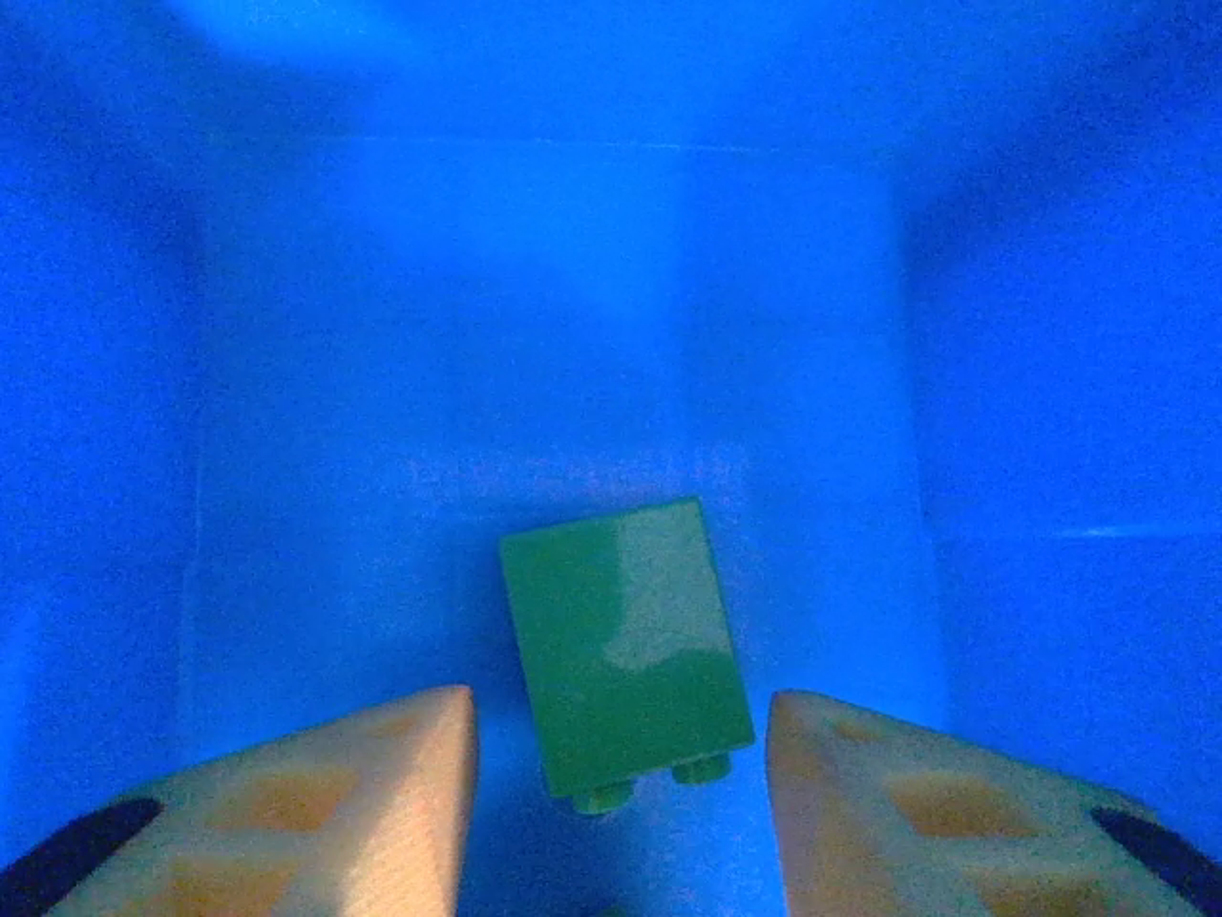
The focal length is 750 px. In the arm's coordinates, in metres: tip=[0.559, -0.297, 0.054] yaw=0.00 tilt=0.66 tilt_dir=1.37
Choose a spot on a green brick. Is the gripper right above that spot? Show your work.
Green brick: pixel (621, 650)
Spot straight below the gripper: (605, 711)
Gap right in the picture ≈ 0.002 m
Gap up in the picture ≈ 0.009 m
Picture right, in the arm's axes = (cos(yaw), sin(yaw)) = (cos(0.00), sin(0.00)) = (1.000, 0.000)
Picture up, in the arm's axes = (-sin(yaw), cos(yaw)) = (0.000, 1.000)
Move = gap right · picture right + gap up · picture up = 0.002 · (1.000, 0.000) + 0.009 · (0.000, 1.000) = (0.002, 0.009) m
Goal = tip + move = (0.559, -0.297) + (0.002, 0.009) = (0.561, -0.288) m
Distance to move = √(0.002² + 0.009²) = 0.009 m
Lined up (within 0.02 m)? 0.009 < 0.02, so yes
